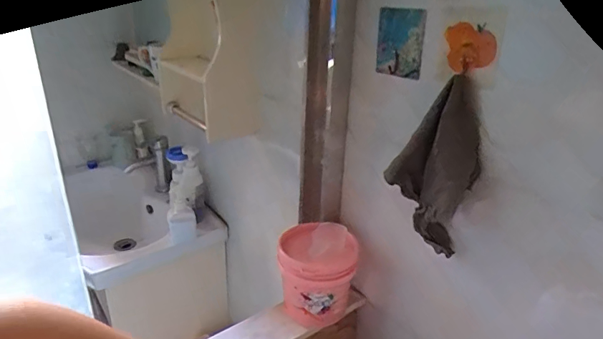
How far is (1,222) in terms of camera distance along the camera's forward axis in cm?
43.5

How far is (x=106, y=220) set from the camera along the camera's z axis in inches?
49.73

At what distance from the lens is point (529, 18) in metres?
0.450

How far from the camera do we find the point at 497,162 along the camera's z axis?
48.4 centimetres

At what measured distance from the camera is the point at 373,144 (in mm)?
672

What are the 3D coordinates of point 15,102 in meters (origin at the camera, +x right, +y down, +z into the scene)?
(-0.193, -0.045, 0.288)

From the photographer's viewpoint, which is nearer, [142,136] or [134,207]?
[134,207]

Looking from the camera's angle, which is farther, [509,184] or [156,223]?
[156,223]

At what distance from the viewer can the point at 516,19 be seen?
17.68 inches

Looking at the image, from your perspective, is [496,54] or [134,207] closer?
[496,54]

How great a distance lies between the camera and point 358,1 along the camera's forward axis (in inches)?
24.19

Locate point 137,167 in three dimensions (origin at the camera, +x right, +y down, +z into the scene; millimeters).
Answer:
(-457, -5, 1189)

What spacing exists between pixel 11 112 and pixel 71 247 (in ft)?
0.771

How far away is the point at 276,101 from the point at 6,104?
0.648 m

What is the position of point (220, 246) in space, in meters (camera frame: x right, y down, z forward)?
(-0.213, 0.202, 1.117)

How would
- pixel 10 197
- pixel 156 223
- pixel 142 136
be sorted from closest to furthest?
pixel 10 197 → pixel 156 223 → pixel 142 136

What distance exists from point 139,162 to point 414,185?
848 mm

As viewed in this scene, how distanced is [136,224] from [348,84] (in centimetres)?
86.2

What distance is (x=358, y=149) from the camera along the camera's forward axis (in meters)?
0.692

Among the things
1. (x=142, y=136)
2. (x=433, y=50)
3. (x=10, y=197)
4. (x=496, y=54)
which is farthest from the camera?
(x=142, y=136)

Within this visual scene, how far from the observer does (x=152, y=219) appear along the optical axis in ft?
4.092

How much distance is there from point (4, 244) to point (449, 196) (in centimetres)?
49.3

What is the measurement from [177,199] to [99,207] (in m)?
0.345
